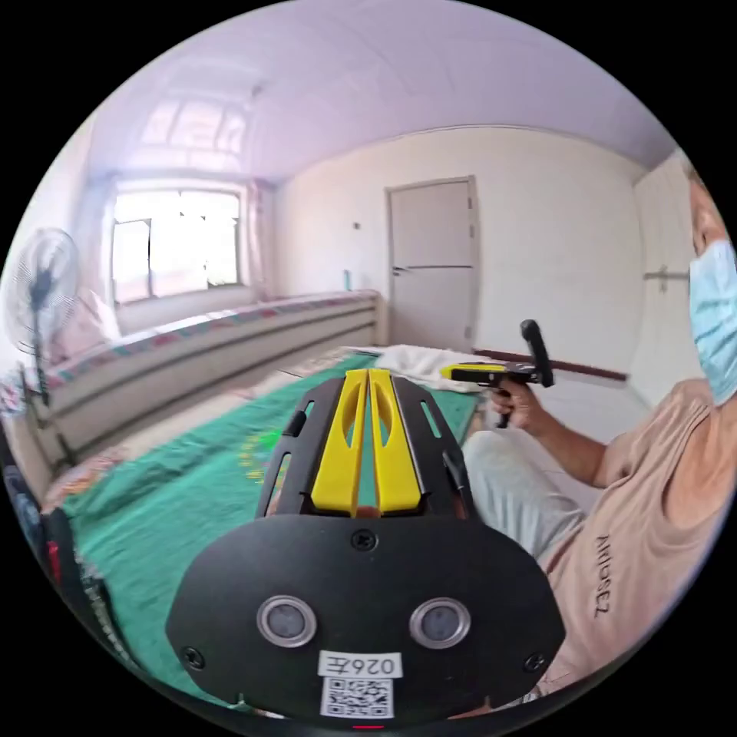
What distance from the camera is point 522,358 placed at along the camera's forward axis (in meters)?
2.148
